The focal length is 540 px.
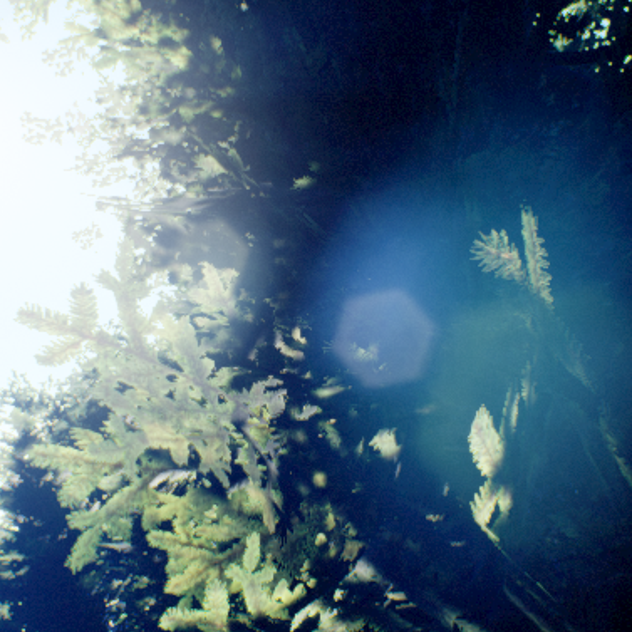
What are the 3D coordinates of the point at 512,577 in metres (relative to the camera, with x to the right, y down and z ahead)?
(1.03, 1.38, 2.98)

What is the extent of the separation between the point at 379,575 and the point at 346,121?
501cm

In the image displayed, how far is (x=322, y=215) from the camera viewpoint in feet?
23.3

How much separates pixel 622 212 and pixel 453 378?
2.26 m

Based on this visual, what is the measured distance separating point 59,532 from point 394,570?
21.7 m

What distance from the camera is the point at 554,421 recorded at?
169 inches

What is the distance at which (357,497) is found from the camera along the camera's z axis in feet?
20.3

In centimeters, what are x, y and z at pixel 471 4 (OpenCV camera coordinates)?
(175, -355, 604)

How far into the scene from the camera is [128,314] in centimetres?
467

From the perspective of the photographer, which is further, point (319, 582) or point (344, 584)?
point (319, 582)

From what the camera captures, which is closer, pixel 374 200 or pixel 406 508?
pixel 406 508

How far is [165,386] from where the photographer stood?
5035 mm

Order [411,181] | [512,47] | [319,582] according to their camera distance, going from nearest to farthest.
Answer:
[319,582] < [411,181] < [512,47]

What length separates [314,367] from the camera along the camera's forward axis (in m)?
5.05

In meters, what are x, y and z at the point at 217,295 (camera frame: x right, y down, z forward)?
(-0.98, -0.20, 5.16)

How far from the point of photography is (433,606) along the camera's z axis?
3401mm

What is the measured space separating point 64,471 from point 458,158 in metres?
22.0

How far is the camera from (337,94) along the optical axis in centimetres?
538

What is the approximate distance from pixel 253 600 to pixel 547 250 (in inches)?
156

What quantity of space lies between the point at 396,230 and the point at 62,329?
3447mm

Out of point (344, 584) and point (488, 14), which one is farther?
point (488, 14)

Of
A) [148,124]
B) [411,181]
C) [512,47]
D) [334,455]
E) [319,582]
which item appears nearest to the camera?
[319,582]

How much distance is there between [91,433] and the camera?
242 inches
